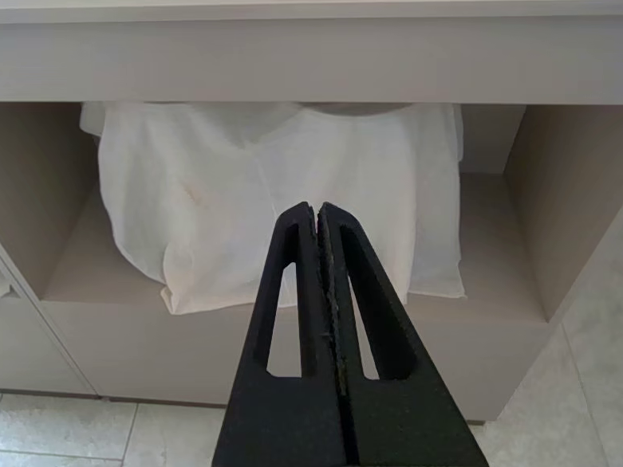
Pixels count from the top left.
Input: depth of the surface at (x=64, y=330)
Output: 89.3 cm
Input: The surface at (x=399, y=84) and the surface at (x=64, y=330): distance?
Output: 72.8 cm
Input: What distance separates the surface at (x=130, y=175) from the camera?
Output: 72.3 cm
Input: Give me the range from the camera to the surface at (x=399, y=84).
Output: 50.4 cm
